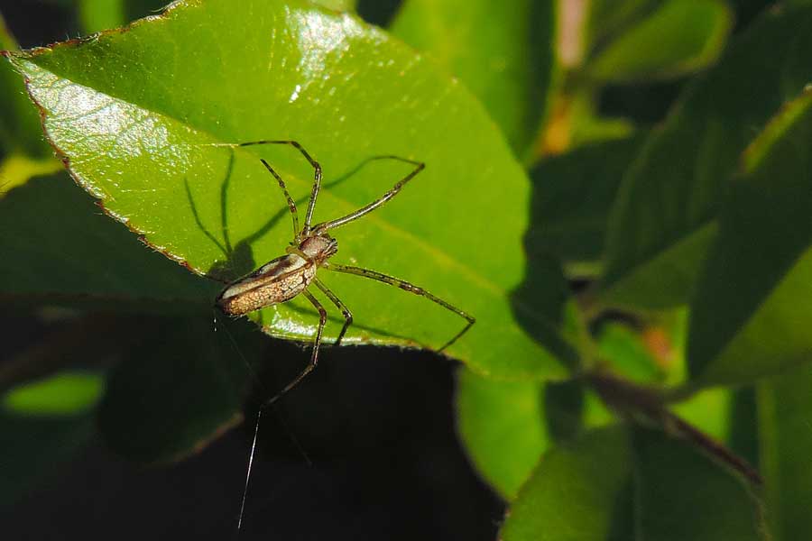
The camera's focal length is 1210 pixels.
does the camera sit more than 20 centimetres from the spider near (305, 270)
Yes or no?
No.

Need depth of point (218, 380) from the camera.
Approximately 9 centimetres.

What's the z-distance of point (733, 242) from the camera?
About 7 centimetres.

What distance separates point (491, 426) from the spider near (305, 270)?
That's roughly 3 centimetres.

